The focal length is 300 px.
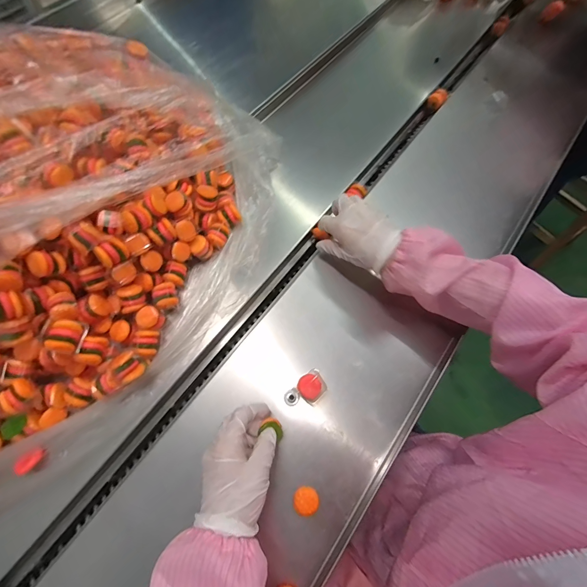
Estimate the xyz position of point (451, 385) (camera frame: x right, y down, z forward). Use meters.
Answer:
(0.601, 0.351, 1.138)

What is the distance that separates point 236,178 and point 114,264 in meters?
0.232

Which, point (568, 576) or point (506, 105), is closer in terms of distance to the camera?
point (568, 576)

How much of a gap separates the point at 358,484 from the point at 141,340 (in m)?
0.318

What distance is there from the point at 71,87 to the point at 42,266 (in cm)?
21.2

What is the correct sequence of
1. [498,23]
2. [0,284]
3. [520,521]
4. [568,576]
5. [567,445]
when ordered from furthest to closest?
[498,23] > [0,284] > [567,445] > [520,521] > [568,576]

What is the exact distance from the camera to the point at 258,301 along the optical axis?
452mm

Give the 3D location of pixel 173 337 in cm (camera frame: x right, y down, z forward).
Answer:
(-16.2, 5.9, 40.6)

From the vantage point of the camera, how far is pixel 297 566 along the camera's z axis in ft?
1.031

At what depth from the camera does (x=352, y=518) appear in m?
0.332

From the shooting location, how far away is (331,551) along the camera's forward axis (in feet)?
1.056

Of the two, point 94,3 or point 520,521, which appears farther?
point 94,3

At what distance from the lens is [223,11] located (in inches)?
81.89

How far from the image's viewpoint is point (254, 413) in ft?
1.072

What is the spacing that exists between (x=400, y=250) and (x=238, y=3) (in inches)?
103.06

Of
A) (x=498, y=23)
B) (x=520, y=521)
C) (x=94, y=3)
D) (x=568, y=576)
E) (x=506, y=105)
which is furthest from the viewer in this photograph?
(x=94, y=3)

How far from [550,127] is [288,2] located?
211.9cm

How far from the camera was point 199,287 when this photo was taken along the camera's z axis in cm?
44.2

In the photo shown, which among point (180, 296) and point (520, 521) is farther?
point (180, 296)

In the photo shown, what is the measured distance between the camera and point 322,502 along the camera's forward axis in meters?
0.340

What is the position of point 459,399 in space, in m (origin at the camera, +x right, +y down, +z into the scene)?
(0.617, 0.394, 1.113)

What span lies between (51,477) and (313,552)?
1.061ft

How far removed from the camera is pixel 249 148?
1.553 feet
